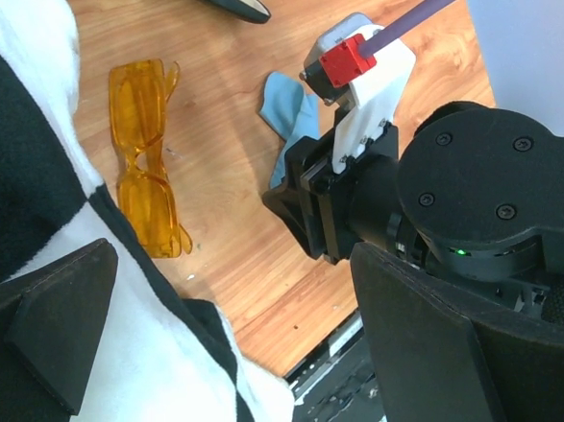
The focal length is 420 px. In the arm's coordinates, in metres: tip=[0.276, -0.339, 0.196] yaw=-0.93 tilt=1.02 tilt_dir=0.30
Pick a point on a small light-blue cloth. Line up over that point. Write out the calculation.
Small light-blue cloth: pixel (289, 110)
Spot straight below the gripper: (114, 230)
Gap right in the picture: about 0.153 m
Gap up in the picture: about 0.111 m
Picture right, in the arm's axes = (cos(yaw), sin(yaw)) = (cos(-0.93), sin(-0.93)) = (0.598, -0.802)
Picture up, in the arm's axes = (-sin(yaw), cos(yaw)) = (0.802, 0.598)
Move = gap right * picture right + gap up * picture up = 0.153 * (0.598, -0.802) + 0.111 * (0.802, 0.598) = (0.181, -0.056) m
Goal = tip + move = (0.276, -0.339) + (0.181, -0.056) = (0.457, -0.395) m
Length of the move = sqrt(0.181^2 + (-0.056)^2) = 0.189 m
Lined up before moving (within 0.02 m)? 0.189 >= 0.02, so no
